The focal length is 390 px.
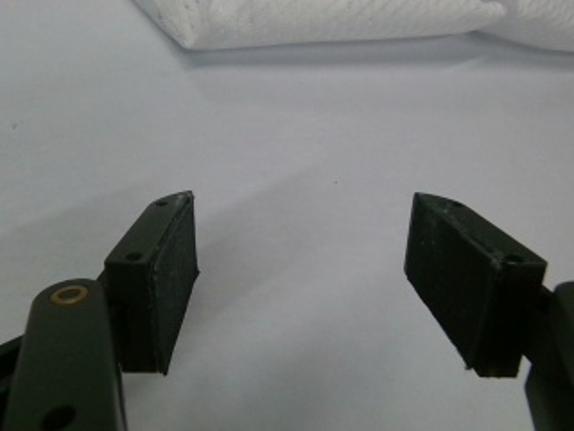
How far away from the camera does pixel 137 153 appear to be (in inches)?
5.36

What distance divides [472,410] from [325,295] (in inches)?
2.67

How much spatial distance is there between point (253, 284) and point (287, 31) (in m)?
0.113

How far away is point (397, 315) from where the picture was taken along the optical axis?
0.148m

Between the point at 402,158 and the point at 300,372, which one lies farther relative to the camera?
the point at 402,158

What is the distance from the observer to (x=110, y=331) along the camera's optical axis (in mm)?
60

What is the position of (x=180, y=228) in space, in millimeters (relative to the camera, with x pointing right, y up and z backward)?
(-25, -3, -89)

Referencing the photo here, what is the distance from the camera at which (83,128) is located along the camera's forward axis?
133mm

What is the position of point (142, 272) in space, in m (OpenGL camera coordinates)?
(-0.026, -0.010, -0.069)

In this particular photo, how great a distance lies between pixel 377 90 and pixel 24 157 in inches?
5.94

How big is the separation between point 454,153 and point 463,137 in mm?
13

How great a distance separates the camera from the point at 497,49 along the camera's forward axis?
0.776ft

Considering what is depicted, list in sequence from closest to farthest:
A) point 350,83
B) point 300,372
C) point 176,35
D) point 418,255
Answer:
point 418,255
point 300,372
point 176,35
point 350,83

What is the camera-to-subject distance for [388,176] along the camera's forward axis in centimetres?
17.1

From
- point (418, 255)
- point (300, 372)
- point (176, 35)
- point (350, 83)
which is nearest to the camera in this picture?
point (418, 255)

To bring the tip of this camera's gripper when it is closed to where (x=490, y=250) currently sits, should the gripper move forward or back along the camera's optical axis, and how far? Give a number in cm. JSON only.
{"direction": "back", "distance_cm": 3.6}

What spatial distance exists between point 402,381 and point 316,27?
0.149 meters

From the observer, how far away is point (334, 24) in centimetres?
17.7

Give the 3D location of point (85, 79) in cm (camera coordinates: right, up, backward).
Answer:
(-7.5, 5.0, -14.0)

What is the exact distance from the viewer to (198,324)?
12.3 cm

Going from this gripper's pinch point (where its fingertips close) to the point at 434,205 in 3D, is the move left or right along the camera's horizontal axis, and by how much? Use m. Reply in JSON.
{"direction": "right", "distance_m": 0.032}

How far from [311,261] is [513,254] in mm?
78

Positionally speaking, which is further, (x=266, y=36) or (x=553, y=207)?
(x=553, y=207)

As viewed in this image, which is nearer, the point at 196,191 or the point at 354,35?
the point at 196,191

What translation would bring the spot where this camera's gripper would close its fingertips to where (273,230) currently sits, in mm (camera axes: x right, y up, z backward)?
(-8, -4, -31)

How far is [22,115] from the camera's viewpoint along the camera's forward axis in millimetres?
127

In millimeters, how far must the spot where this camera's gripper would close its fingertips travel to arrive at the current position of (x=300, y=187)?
44
